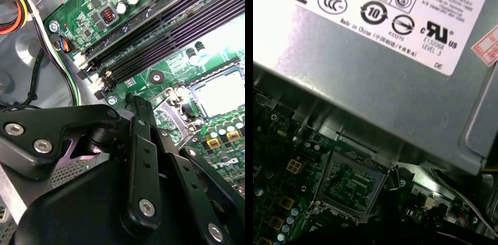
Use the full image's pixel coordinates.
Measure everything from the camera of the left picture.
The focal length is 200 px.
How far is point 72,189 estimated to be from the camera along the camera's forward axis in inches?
2.68

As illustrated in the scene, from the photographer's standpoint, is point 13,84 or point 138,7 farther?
point 13,84

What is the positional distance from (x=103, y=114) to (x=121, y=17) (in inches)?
2.77

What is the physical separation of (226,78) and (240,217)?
103mm

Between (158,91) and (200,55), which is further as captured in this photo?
(158,91)

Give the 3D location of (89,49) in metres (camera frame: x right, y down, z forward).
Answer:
(-0.024, -0.053, 0.147)

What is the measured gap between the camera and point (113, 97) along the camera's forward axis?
0.583 ft

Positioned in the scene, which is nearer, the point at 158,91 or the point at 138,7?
the point at 138,7

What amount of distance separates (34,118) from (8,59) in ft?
0.413

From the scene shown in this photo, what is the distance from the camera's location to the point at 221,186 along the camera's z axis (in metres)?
0.097

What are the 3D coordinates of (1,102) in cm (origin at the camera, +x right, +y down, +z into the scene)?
(-12.5, -2.1, 20.8)

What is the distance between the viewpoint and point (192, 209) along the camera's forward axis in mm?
72

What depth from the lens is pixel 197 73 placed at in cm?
15.5

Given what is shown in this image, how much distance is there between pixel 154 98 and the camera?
17.2cm

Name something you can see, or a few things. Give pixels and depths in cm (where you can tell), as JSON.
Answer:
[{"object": "green motherboard", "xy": [130, 20]}, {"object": "cpu", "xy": [222, 94], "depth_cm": 15.6}]

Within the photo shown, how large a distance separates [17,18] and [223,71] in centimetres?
14.5

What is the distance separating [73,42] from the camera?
152mm

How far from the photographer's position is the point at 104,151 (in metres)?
0.112
